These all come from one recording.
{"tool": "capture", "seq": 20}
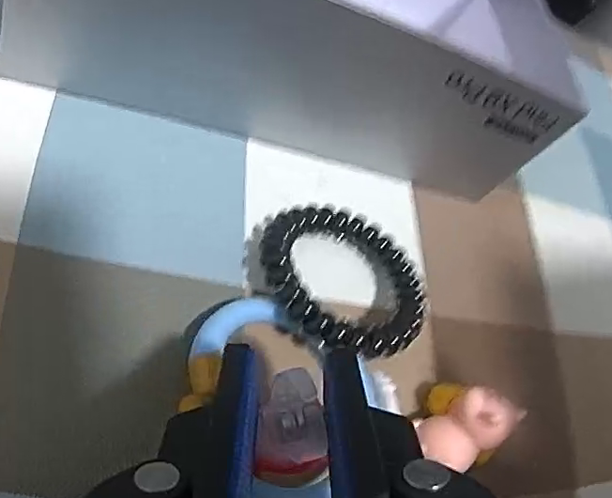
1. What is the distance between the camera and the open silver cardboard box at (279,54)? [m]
approximately 0.151m
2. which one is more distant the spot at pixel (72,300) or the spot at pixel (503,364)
the spot at pixel (503,364)
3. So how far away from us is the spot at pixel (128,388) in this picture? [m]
approximately 0.134m
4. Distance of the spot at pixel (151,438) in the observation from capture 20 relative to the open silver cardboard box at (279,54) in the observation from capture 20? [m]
approximately 0.105m
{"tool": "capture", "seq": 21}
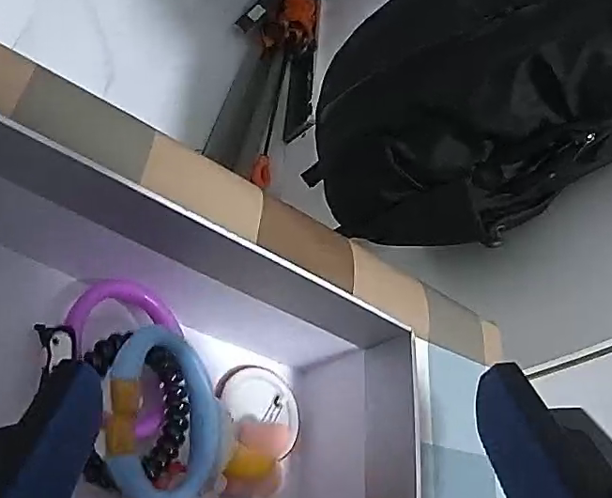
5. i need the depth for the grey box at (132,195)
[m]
approximately 0.159m
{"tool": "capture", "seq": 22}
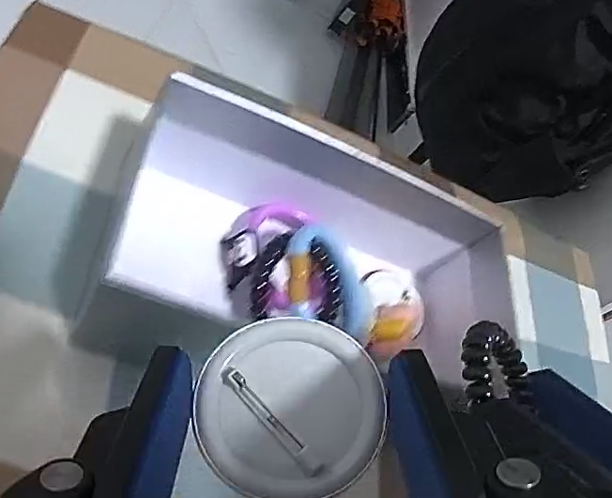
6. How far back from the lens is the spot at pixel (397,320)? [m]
approximately 0.272m
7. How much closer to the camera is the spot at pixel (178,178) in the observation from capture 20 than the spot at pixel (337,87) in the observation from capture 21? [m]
0.431m
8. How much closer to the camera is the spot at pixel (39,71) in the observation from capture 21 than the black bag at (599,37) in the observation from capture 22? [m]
0.223m
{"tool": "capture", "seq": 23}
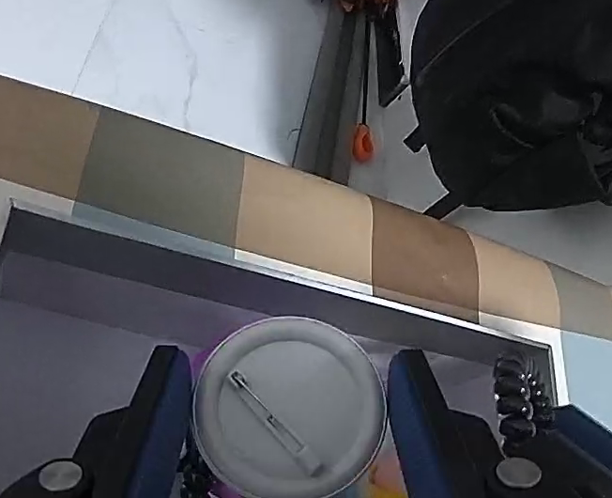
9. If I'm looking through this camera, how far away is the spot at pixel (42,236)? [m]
approximately 0.130m
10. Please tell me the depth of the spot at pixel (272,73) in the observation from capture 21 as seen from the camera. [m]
approximately 1.027m
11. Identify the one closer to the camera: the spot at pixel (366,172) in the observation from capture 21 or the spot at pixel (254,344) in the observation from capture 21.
the spot at pixel (254,344) in the observation from capture 21
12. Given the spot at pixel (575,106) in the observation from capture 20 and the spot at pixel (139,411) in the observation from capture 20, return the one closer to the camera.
the spot at pixel (139,411) in the observation from capture 20
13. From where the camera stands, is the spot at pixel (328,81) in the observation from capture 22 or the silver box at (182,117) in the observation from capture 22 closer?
the silver box at (182,117) in the observation from capture 22
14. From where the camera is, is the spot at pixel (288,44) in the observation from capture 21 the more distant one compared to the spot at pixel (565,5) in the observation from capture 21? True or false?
true
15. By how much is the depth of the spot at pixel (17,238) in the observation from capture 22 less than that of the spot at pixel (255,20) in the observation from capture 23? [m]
0.708m
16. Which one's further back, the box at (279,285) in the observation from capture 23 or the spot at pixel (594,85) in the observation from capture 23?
the spot at pixel (594,85) in the observation from capture 23
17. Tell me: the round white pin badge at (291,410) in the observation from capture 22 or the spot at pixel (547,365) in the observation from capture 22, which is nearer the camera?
the round white pin badge at (291,410) in the observation from capture 22
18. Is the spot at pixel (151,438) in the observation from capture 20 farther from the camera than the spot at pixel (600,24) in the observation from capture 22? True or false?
false
